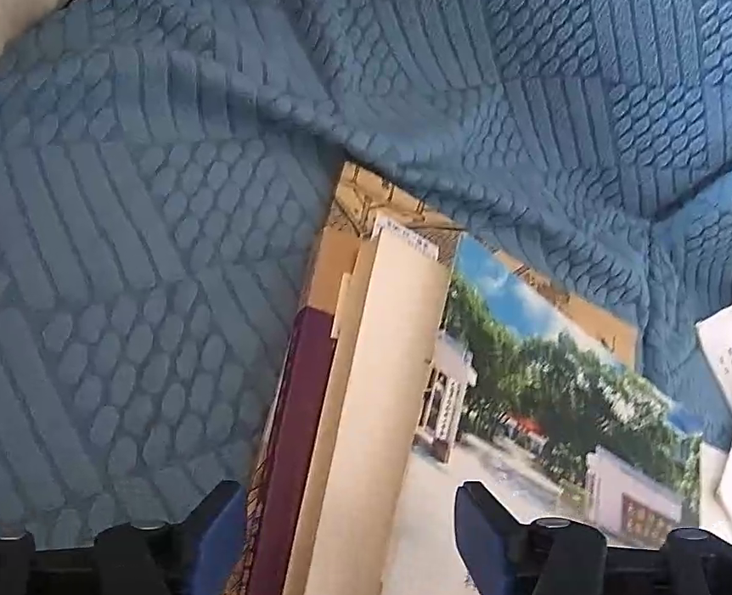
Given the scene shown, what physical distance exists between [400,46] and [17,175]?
0.23 metres

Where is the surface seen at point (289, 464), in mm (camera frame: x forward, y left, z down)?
(191, 23, 51)

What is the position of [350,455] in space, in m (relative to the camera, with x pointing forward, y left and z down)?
(0.173, 0.004, 0.044)

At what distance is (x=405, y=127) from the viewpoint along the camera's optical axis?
1.047 feet

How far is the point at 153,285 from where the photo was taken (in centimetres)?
21.5

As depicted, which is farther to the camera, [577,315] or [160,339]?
[577,315]

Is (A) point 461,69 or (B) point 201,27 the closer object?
(B) point 201,27

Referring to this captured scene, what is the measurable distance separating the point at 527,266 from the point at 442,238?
0.05 metres

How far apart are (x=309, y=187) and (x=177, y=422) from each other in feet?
0.40

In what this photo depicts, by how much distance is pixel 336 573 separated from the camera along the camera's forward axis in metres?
0.16

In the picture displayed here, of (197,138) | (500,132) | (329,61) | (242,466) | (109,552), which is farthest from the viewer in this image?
(500,132)

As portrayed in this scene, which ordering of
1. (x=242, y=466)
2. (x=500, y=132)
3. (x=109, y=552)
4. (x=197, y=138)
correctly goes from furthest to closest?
1. (x=500, y=132)
2. (x=197, y=138)
3. (x=242, y=466)
4. (x=109, y=552)

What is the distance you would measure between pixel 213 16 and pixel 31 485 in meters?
0.24

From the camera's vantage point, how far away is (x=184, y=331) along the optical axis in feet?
0.70

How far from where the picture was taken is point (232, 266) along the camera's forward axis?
0.776 feet

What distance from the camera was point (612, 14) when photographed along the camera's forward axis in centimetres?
33.6

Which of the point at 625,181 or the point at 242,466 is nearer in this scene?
the point at 242,466

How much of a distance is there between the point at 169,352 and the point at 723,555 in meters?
0.18

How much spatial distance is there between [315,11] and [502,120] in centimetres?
13.3

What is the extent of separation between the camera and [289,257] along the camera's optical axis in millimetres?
252

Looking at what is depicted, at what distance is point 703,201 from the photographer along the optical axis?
0.40 m

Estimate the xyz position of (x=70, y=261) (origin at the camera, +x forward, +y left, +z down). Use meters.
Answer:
(0.201, 0.101, -0.013)

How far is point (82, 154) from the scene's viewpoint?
0.22m
